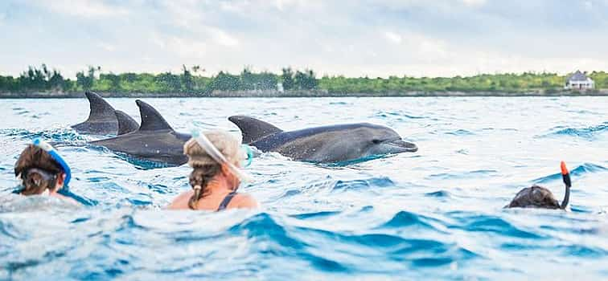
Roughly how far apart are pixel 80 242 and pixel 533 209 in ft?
11.8

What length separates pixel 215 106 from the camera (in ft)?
156

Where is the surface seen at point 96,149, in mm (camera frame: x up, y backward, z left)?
(-141, -12328, 3177)

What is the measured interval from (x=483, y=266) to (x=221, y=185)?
79.9 inches

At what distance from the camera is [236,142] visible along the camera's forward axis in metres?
5.98

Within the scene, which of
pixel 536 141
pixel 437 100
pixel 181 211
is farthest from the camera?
pixel 437 100

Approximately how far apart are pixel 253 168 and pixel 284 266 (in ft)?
19.2

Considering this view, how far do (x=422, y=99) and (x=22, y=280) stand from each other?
223 ft

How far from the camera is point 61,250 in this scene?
488cm

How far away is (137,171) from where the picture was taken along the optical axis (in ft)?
35.4

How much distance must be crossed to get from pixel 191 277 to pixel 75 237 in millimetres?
1111

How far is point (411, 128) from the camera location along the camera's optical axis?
20.9m

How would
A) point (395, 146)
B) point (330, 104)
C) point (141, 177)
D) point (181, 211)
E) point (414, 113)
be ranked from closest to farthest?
point (181, 211), point (141, 177), point (395, 146), point (414, 113), point (330, 104)

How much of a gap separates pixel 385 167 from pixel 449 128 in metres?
10.4

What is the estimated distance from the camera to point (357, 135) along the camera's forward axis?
1205 cm

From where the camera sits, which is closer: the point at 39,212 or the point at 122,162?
the point at 39,212

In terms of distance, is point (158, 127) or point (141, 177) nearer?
point (141, 177)

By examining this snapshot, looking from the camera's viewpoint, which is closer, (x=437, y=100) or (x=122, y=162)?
(x=122, y=162)

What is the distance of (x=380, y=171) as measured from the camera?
34.0 feet

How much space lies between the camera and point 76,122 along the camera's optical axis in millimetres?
27938

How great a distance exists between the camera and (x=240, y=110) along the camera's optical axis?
3884 centimetres

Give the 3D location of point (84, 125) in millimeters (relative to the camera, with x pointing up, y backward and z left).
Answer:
(309, -16766, 4571)

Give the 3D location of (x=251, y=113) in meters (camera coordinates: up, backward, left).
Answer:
(1.18, -35.31, 2.31)
